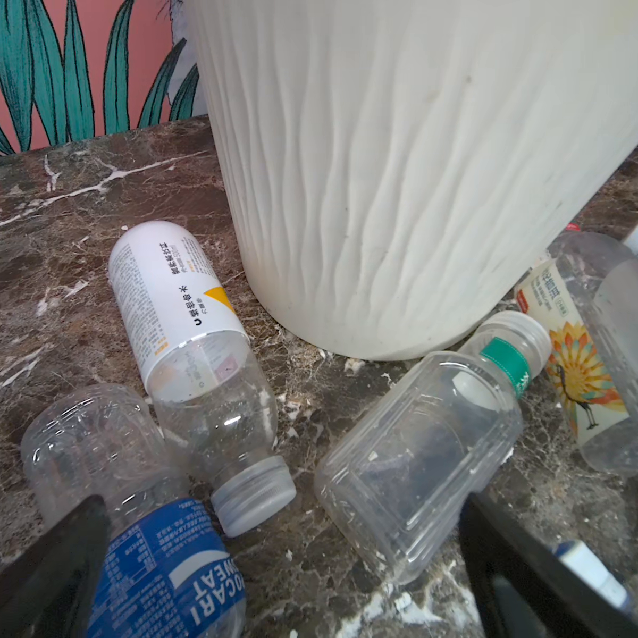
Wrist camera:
In image terms, the vertical direction the blue Pocari bottle at column 171, row 583 must move to reach the white-capped bottle at column 207, row 386 is up.
to get centred horizontally in the frame, the white-capped bottle at column 207, row 386 needs to go right.
To be horizontally centred in the photo, the blue Pocari bottle at column 171, row 583 would need to move right.
